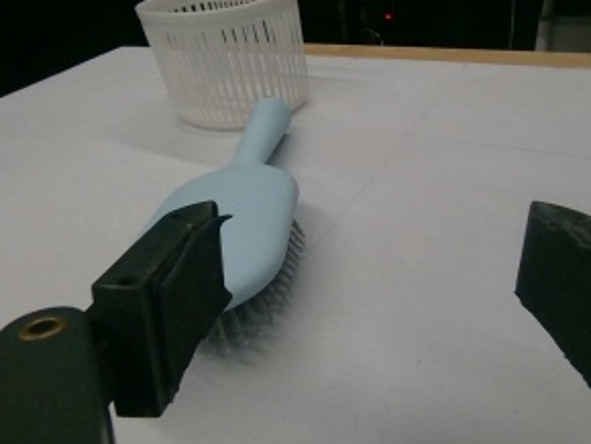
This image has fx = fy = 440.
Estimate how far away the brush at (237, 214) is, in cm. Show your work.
Actual size: about 7.0 cm
Edge pixels: (199, 178), (295, 269)
Apparent size = sqrt((295 - 199)^2 + (269 - 178)^2) = 132 px
Depth = focal length * actual size / apparent size = 440 * 7.0 / 132 = 23.3 cm
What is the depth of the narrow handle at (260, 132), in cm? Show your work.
Actual size: about 2.3 cm
Edge pixels: (247, 126), (277, 140)
Apparent size = sqrt((277 - 247)^2 + (140 - 126)^2) = 33 px
Depth = focal length * actual size / apparent size = 440 * 2.3 / 33 = 30.7 cm
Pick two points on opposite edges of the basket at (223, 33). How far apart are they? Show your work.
Actual size: about 11.7 cm
Edge pixels: (161, 71), (298, 24)
Apparent size = sqrt((298 - 161)^2 + (71 - 24)^2) = 145 px
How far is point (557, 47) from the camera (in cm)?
153.0
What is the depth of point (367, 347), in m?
0.183
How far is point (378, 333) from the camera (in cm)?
18.8
